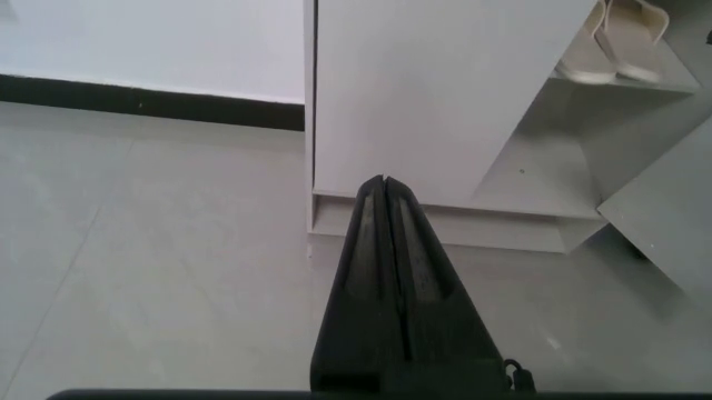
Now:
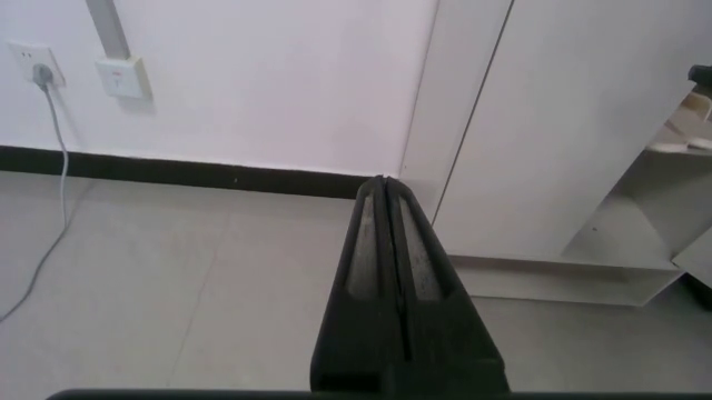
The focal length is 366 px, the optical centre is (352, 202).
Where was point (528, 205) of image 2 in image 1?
[416, 142]
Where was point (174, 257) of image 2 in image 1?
[63, 188]
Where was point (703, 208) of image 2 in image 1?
[635, 151]
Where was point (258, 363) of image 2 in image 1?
[137, 300]
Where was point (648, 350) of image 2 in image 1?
[563, 299]
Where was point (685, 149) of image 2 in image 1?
[614, 79]
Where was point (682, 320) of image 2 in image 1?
[610, 269]
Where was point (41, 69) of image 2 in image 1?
out of view
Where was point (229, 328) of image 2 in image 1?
[112, 264]
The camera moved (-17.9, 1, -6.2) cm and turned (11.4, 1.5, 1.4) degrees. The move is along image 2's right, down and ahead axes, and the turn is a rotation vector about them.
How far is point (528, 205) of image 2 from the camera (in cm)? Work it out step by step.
In image 1: (416, 142)
Lens distortion: small
With the camera's turn undone = (416, 142) rotated by (-11.4, -1.5, -1.4) degrees = (405, 214)
Disparity in x = 405 - 528 = -123 px
Pixels from centre = 405 - 352 = 53 px
Depth = (focal length * move right - pixels from centre * move ahead) / disparity = (366 * (-17.9) - 53 * (-6.2)) / (-123) = (-6551.4 - (-328.6)) / (-123) = -6222.8 / (-123) = 50.6 cm
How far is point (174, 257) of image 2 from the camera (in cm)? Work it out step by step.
In image 1: (63, 188)
Lens distortion: small
With the camera's turn undone = (63, 188) rotated by (-11.4, -1.5, -1.4) degrees = (43, 269)
Disparity in x = 43 - 174 = -131 px
Pixels from centre = 43 - 352 = -309 px
Depth = (focal length * move right - pixels from centre * move ahead) / disparity = (366 * (-17.9) - (-309) * (-6.2)) / (-131) = (-6551.4 - 1915.8) / (-131) = -8467.2 / (-131) = 64.6 cm
